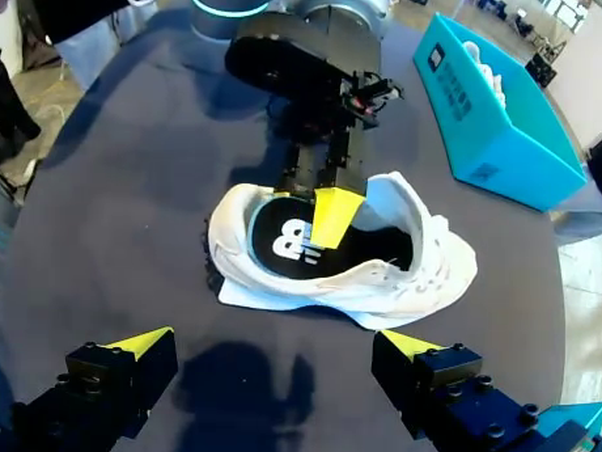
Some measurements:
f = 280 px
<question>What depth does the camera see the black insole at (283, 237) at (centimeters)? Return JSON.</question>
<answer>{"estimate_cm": 19.1}</answer>
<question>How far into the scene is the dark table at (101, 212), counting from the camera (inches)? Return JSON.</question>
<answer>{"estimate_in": 10.5}</answer>
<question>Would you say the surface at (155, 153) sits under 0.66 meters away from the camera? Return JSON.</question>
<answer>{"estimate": true}</answer>
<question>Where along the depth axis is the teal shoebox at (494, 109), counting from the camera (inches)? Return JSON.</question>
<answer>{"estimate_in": 11.5}</answer>
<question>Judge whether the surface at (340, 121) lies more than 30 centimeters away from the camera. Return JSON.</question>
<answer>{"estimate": false}</answer>
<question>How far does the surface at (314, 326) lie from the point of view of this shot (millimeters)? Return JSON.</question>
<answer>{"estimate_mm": 267}</answer>
